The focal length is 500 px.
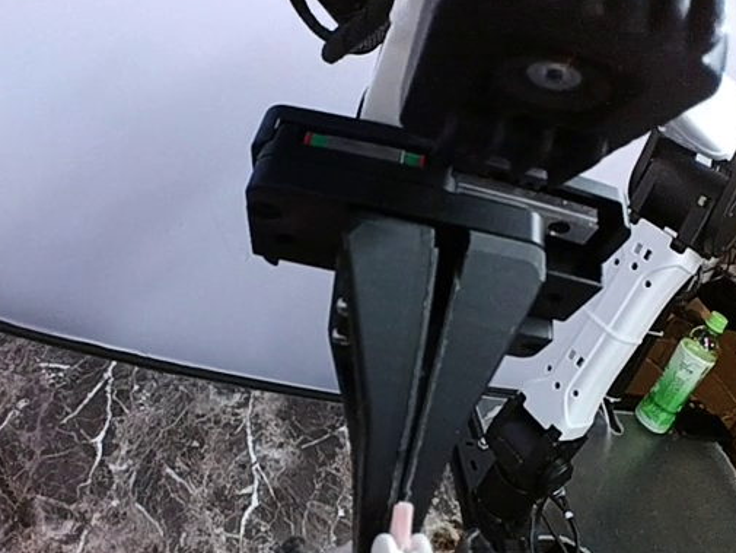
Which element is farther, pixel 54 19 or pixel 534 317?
pixel 54 19

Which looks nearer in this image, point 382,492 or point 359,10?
point 382,492

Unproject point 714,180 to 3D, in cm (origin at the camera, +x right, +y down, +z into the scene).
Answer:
(25.9, -7.4, 30.7)

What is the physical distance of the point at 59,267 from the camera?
0.56 m

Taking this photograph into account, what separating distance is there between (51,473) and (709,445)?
93.7 cm

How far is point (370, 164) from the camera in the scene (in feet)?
0.38

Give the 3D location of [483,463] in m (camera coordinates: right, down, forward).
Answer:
(0.133, 0.215, 0.542)

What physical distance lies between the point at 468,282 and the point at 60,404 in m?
0.52

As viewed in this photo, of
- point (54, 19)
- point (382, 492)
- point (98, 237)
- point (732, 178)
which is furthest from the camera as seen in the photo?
point (98, 237)

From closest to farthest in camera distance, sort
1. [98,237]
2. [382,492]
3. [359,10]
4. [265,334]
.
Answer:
[382,492], [359,10], [98,237], [265,334]

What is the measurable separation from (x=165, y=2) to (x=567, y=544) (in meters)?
0.71

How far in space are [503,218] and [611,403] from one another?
2.320ft

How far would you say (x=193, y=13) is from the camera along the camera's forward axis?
0.45 metres

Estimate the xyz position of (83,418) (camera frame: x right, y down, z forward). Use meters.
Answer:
(-0.301, 0.147, 0.455)

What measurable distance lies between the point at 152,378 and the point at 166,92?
32.2cm

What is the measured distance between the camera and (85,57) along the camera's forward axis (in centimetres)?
45.2

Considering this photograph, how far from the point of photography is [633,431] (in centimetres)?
67.4

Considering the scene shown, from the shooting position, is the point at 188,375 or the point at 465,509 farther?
the point at 188,375

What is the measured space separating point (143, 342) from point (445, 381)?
61.6 centimetres

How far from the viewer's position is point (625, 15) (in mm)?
42

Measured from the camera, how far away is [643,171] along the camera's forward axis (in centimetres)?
35.9

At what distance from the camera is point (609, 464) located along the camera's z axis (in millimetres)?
598

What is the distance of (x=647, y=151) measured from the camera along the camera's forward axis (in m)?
0.36
